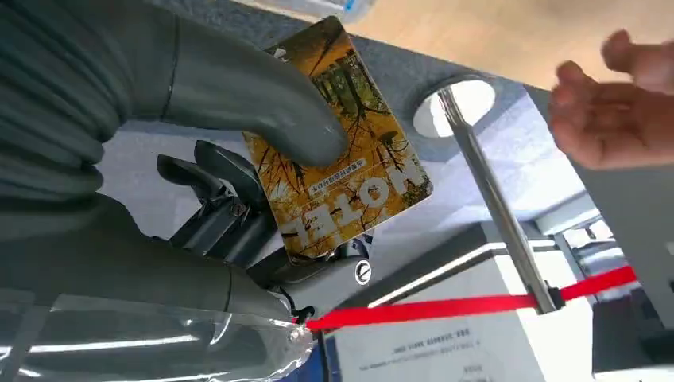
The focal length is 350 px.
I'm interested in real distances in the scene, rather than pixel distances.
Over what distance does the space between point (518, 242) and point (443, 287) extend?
2210 mm

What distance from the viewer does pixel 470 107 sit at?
1433 millimetres

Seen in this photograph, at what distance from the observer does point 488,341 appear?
2.903 metres

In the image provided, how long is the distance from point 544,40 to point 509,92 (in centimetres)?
139.5

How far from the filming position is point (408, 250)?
10.567 feet

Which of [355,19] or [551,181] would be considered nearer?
[355,19]

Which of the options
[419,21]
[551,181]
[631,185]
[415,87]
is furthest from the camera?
[551,181]

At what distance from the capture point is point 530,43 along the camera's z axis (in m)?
0.244

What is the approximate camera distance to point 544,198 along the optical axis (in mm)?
2791

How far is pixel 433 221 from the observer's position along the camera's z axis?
2685 mm

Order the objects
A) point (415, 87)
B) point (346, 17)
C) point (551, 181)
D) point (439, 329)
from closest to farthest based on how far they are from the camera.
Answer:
1. point (346, 17)
2. point (415, 87)
3. point (551, 181)
4. point (439, 329)

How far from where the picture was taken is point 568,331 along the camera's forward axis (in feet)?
9.299

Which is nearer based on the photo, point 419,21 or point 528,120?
point 419,21

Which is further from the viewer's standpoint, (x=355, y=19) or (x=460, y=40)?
(x=460, y=40)

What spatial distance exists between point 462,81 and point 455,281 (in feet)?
7.377

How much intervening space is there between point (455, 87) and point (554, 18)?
1.157m

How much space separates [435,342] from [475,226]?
1268mm

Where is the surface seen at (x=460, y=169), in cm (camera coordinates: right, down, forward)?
(72.5, -14.1, 202.5)

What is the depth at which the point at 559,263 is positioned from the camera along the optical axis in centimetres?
325.7

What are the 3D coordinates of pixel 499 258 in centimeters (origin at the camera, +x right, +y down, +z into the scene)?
(133.6, 53.2, 282.4)

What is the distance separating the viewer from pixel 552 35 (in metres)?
0.242

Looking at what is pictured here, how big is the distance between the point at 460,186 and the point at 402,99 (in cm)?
109.2

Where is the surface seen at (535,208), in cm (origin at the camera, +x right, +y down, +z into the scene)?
(172.5, 13.2, 298.2)
